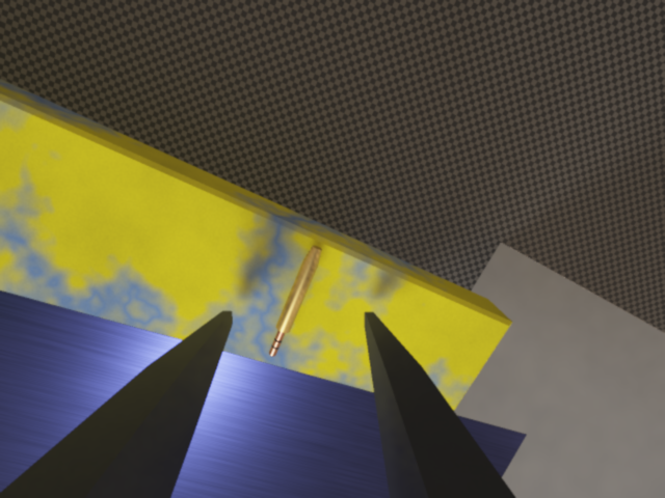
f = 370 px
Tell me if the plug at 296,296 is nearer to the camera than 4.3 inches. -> No.
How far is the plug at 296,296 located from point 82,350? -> Around 4.0 inches.
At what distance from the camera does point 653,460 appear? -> Around 15.0 inches.
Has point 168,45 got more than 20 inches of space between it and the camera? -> Yes.
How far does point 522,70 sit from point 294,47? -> Around 17.5 inches.
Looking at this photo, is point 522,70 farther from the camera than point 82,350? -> Yes.
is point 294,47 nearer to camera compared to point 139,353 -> No.
